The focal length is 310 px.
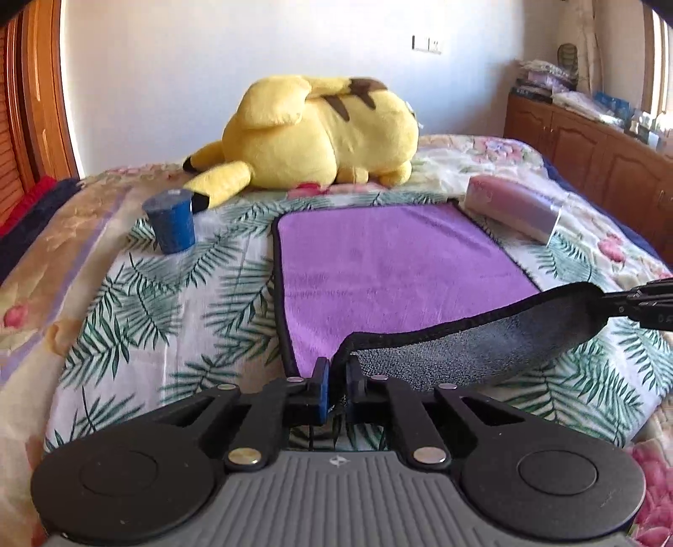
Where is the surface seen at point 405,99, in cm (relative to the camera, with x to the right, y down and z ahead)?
(34.6, -101.5, 140.6)

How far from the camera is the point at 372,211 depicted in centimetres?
43.4

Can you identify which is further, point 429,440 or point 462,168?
point 462,168

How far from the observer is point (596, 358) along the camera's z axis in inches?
8.99

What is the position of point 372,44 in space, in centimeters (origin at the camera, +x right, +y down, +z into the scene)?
(15.9, -122.1, 118.7)

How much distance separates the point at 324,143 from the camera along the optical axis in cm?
52.0

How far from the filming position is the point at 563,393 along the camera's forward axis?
20.4 centimetres

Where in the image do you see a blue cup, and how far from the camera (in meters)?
(170, 221), 0.324 meters

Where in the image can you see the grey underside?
(470, 349)

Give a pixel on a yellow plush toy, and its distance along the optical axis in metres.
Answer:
[319, 134], 0.512 metres

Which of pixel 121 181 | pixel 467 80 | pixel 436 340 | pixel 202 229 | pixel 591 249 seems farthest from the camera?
pixel 467 80

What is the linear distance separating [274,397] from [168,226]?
0.32 meters

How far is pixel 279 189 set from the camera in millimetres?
537

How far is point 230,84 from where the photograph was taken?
119.0 cm

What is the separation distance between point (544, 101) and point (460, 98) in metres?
0.50

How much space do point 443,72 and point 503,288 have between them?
1.60 metres

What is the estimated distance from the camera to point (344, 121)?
1.719 ft

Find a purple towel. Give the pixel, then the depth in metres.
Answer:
(390,261), 0.336 metres

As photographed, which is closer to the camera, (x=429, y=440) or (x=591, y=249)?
(x=429, y=440)

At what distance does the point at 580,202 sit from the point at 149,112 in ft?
5.90

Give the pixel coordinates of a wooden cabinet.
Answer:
[597,147]

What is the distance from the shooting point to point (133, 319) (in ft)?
0.85
